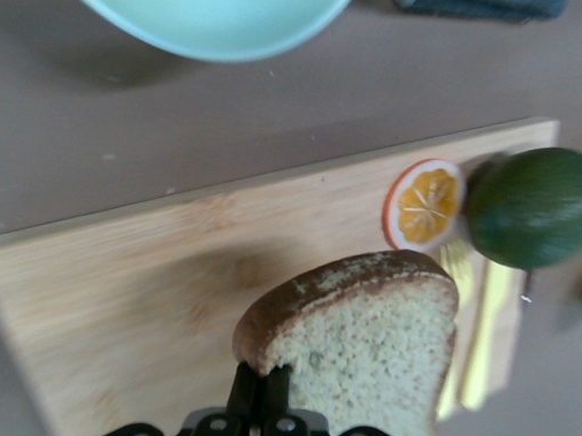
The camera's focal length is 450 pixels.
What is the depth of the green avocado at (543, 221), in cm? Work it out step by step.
Real size ≈ 6.4 cm
Endpoints: (534, 150), (549, 265)
Size in pixels = √((549 - 534)² + (265 - 150)²) = 116 px
Distance = focal length × real size / size in pixels = 450 × 6.4 / 116 = 24.8 cm
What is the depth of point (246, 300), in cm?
23.4
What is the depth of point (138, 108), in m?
0.190
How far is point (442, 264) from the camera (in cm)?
28.3
